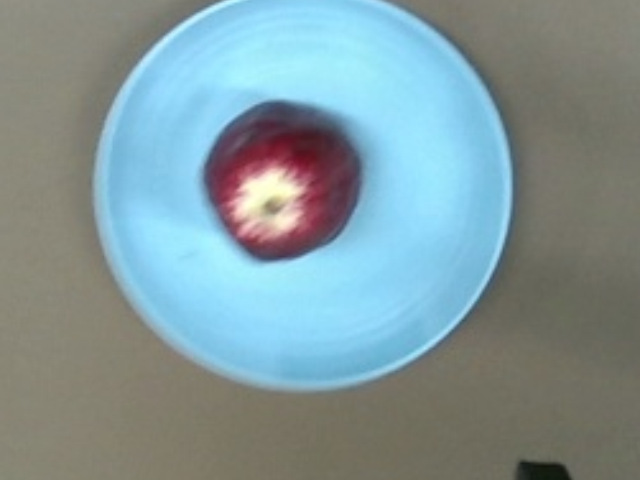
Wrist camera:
(1) In a largest-first ranking, would it be wrong to place the dark red apple @ x=284, y=167 behind the blue plate @ x=335, y=315?
Solution: No.
(2) Would a positive result for the width of the blue plate @ x=335, y=315 minus the width of the dark red apple @ x=284, y=167 indicate a calculation mistake?
Solution: No.
